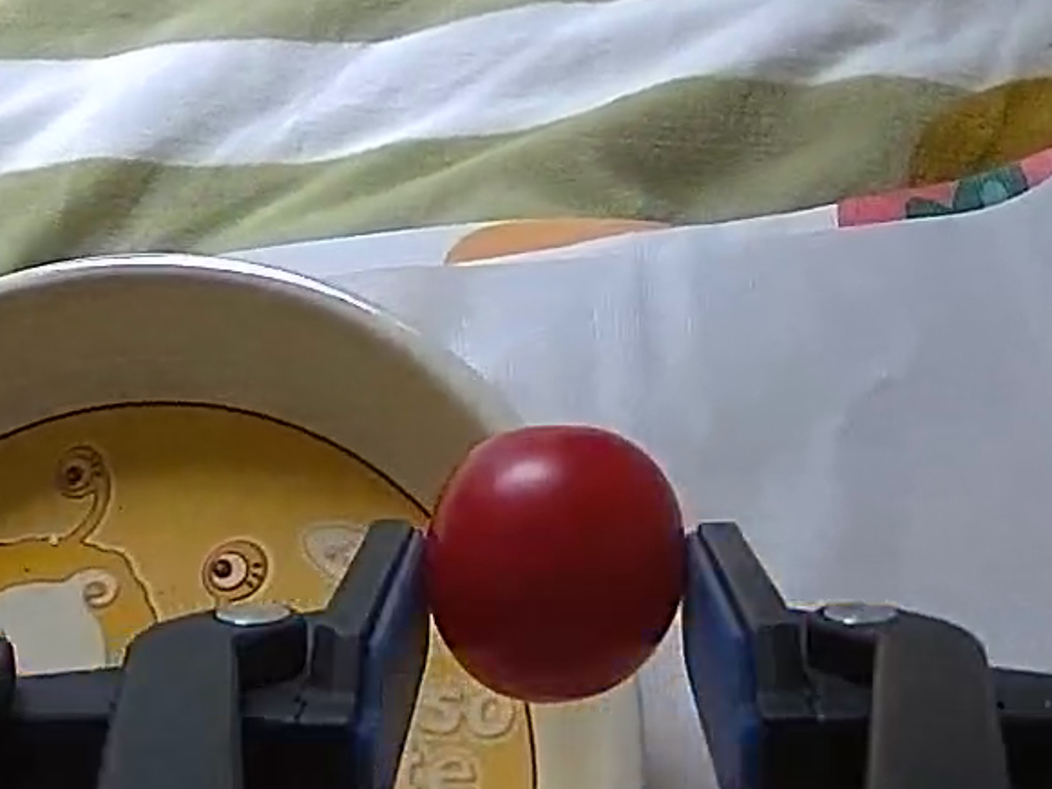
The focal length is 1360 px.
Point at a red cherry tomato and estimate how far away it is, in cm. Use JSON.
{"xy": [560, 540], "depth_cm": 13.2}
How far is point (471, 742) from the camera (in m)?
0.22
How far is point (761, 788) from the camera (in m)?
0.10
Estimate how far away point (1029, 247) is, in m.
0.27
